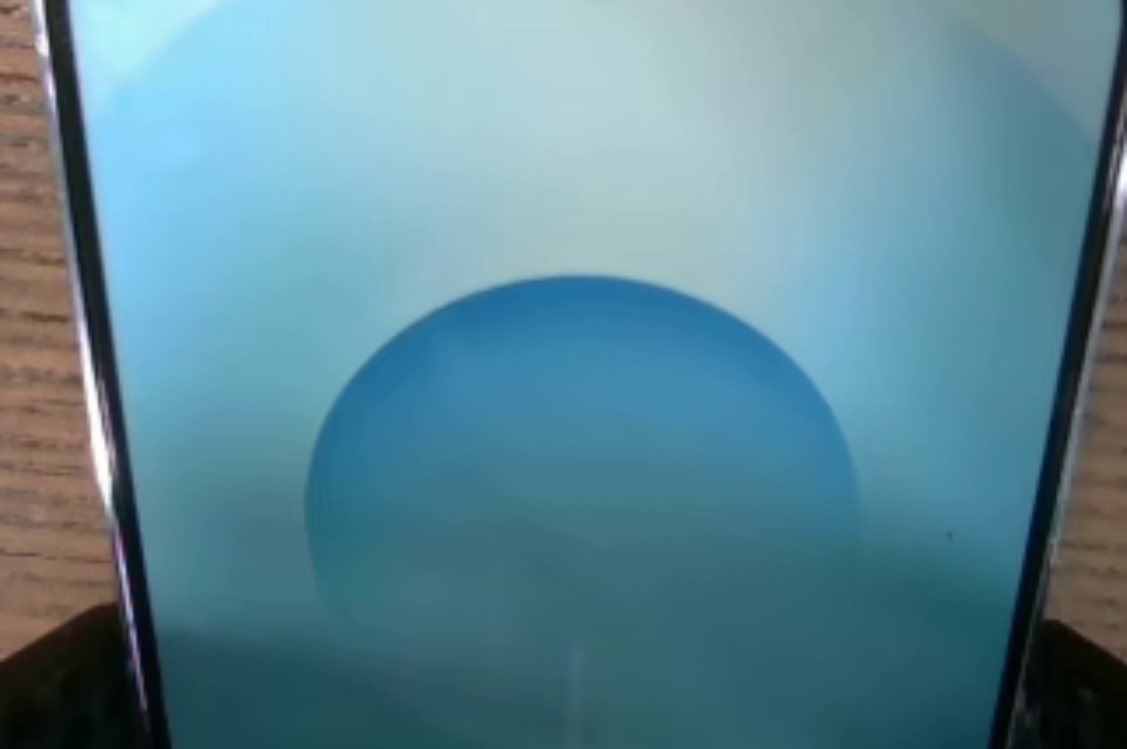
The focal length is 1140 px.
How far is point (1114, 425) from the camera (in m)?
0.09
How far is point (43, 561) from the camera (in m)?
0.10
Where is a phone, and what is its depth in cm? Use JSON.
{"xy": [593, 166], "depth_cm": 7.0}
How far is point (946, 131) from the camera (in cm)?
7.0
